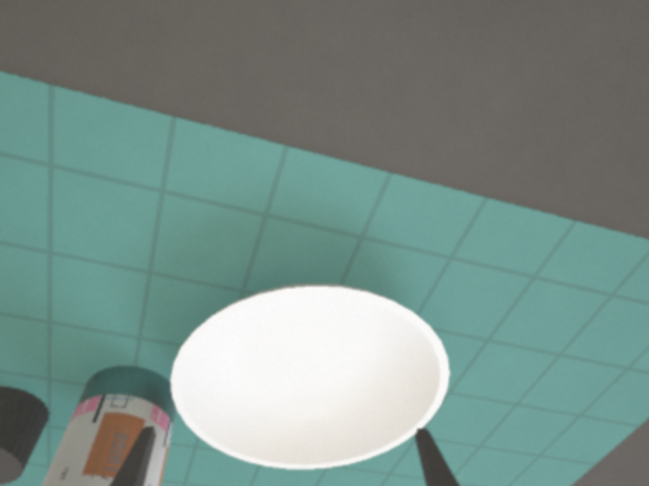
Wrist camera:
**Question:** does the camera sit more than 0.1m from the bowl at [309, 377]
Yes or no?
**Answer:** Yes

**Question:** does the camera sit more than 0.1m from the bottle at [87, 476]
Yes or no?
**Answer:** Yes

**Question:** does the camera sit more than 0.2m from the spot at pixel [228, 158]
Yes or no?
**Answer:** No

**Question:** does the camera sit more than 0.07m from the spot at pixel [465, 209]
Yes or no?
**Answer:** Yes

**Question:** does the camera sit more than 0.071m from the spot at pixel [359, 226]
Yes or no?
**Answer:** Yes

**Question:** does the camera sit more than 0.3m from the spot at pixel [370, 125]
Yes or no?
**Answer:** No

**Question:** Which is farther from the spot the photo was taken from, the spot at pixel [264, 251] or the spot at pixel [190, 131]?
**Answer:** The spot at pixel [264, 251]

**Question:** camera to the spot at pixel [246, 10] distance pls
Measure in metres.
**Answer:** 0.117m

